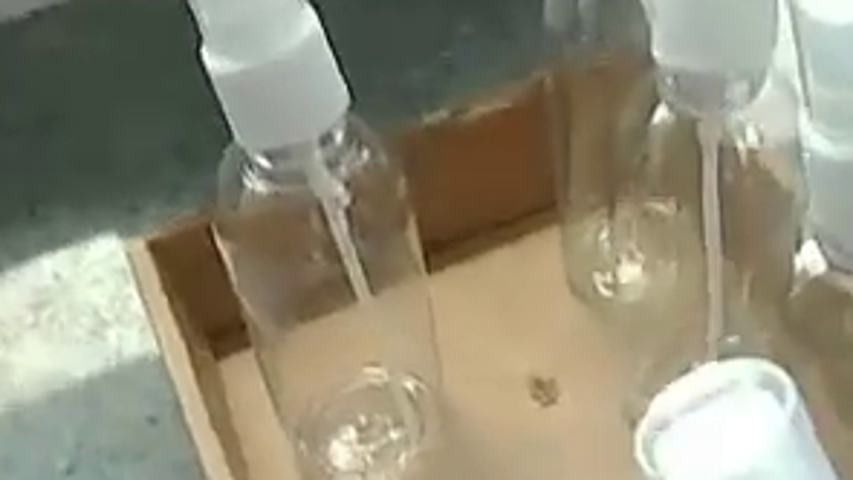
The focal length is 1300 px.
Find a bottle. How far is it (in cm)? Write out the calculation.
Position in the image: (316, 221)
Edge pixels: (218, 204), (395, 160)
Size in pixels = √((395 - 218)² + (204 - 160)²) = 182 px
Real size ≈ 3.6 cm
Distance = focal length · real size / size in pixels = 1300 · 3.6 / 182 = 25.7 cm
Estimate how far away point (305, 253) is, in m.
0.257
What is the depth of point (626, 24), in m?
0.264
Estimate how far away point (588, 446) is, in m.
0.321
